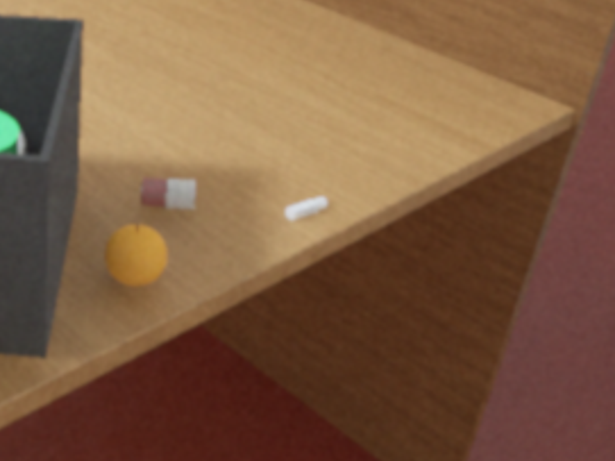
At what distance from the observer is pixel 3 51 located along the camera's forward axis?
1.061 meters

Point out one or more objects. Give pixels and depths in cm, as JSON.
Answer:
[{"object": "battery", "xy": [169, 194], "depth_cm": 115.8}]

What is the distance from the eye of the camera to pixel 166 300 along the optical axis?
3.402 feet

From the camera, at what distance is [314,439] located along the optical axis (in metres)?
2.061

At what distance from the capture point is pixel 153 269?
1.022m

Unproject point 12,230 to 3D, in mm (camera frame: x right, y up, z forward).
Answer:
(-253, 0, 849)

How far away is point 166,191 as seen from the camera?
3.796ft

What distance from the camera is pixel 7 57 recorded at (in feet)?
3.498

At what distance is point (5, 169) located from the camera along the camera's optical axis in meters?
0.813

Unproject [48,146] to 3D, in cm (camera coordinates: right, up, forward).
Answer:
(-21.6, 7.1, 83.2)

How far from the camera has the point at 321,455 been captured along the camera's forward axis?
202.9cm
